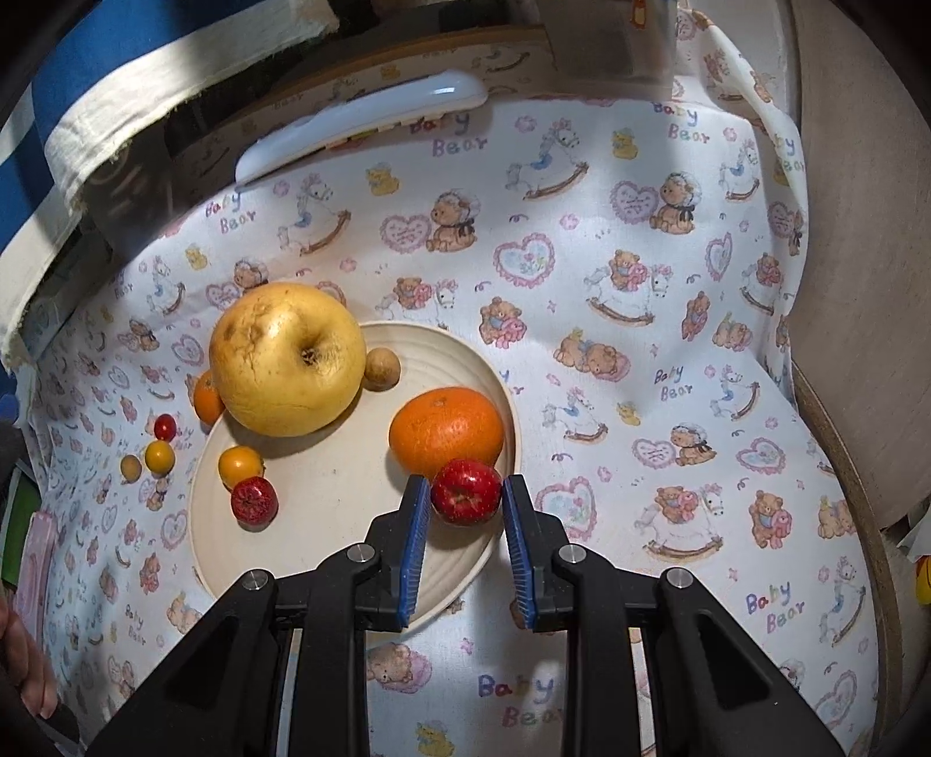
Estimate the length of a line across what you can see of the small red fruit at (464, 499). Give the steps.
True size ≈ 2.3 cm
Edge pixels: (463, 525), (468, 460)
Apparent size = √((468 − 463)² + (525 − 460)²) = 65 px
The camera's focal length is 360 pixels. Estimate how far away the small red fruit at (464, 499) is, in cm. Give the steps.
Distance from the camera = focal length × true size / apparent size = 360 × 2.3 / 65 = 12.7 cm
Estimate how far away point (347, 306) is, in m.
0.21
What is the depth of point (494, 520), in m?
0.14
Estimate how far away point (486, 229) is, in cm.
18.5
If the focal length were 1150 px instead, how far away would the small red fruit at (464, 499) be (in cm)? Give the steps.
Distance from the camera = focal length × true size / apparent size = 1150 × 2.3 / 65 = 40.7 cm
